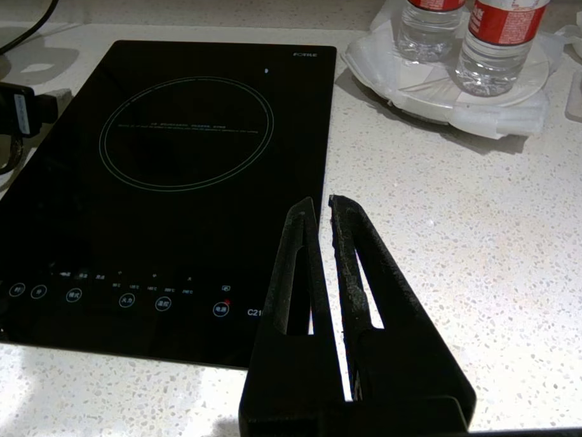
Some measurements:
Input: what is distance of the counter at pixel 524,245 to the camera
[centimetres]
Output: 34.6
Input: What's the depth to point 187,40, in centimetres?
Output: 56.2
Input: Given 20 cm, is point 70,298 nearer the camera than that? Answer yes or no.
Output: no
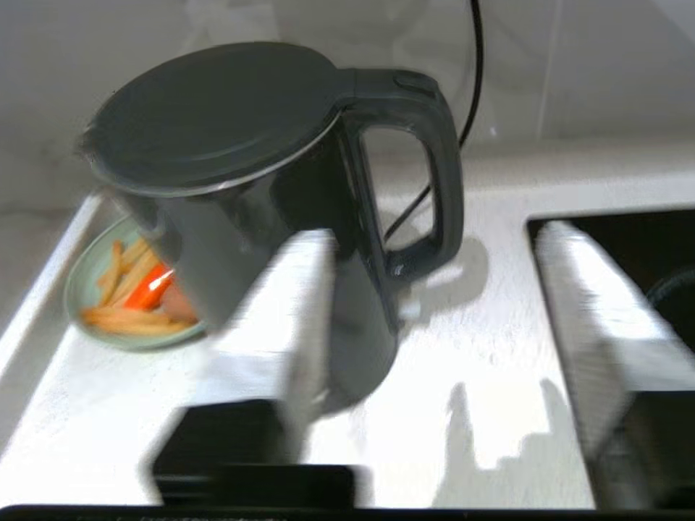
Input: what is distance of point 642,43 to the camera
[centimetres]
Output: 40.0
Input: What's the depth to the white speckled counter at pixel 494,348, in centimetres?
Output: 38.9
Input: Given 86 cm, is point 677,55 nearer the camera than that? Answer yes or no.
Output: yes
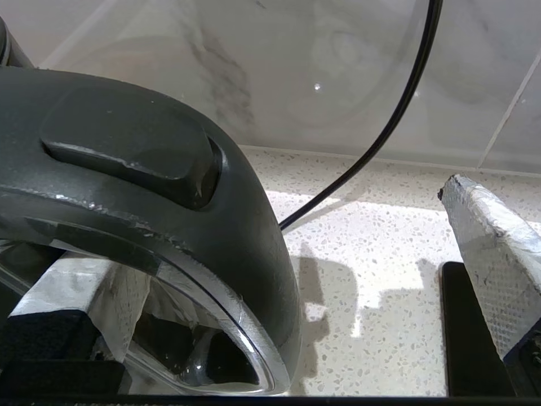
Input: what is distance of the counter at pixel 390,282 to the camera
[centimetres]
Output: 30.0
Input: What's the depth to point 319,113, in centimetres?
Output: 29.4
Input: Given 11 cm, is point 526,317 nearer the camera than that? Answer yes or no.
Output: yes
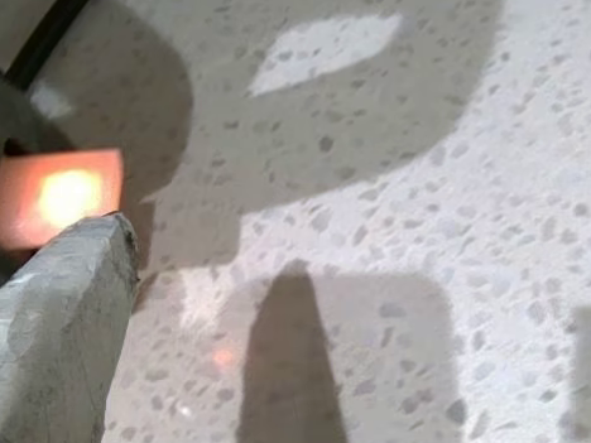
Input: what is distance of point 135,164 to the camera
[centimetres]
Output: 20.5
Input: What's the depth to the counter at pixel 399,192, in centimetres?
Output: 18.2
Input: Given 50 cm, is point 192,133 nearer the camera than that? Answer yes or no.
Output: yes
